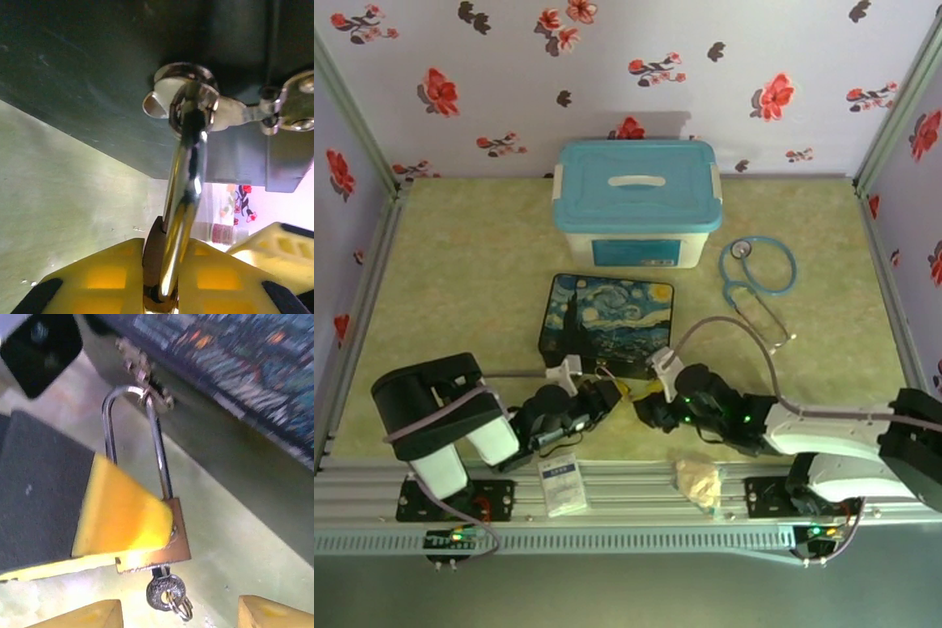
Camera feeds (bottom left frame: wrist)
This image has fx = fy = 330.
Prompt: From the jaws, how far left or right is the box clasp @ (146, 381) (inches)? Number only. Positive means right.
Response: -0.5

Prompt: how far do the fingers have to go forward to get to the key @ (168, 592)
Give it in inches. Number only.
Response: 1.1

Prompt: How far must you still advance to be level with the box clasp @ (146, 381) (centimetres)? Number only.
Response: 6.5

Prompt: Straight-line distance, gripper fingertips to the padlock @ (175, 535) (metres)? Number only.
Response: 0.037

